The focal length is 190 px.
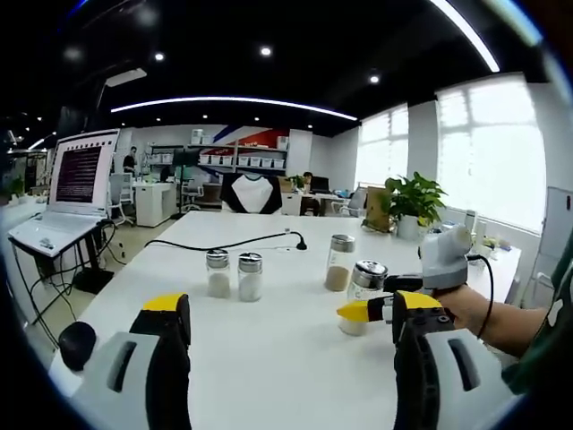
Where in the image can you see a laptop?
(67, 193)

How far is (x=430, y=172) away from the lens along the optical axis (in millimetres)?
2178

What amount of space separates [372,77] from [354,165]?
2.491 m

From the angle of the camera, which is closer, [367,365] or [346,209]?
[367,365]

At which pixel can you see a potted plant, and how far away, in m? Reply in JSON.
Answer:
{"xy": [410, 201], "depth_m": 0.819}

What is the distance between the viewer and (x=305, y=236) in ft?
2.656

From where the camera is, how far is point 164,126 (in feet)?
14.216

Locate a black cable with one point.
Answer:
(225,247)

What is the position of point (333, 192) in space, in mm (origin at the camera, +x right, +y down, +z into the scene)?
(863, -446, 3955)

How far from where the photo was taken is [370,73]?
219.1 centimetres

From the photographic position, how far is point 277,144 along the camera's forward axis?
514.7cm

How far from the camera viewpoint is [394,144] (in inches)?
118.06

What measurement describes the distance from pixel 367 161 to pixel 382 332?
415.8 cm

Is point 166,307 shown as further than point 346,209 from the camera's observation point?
No

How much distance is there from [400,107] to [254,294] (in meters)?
3.782

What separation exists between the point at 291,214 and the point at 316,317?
2.738 metres

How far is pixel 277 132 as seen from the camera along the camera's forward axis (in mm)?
5162

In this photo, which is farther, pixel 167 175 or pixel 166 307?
pixel 167 175

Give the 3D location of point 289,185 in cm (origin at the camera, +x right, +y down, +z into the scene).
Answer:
(-6.0, -45.6, 315.3)

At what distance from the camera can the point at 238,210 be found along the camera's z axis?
127.0 cm
